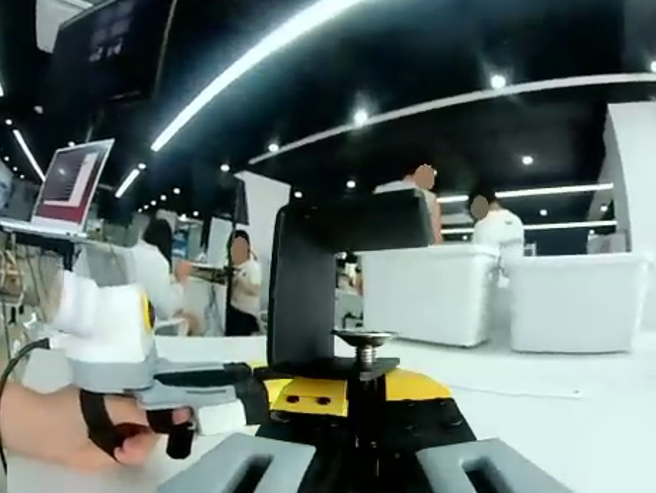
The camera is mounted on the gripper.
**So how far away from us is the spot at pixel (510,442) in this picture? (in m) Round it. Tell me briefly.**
The estimated depth of the spot at pixel (510,442) from the camera is 0.2 metres.

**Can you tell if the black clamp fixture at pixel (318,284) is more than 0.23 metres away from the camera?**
No

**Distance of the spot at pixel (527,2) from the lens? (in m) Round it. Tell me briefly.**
The z-distance from the camera to the spot at pixel (527,2) is 1.3 metres.

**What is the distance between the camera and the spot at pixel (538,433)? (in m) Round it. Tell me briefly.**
The distance from the camera to the spot at pixel (538,433) is 0.2 metres.

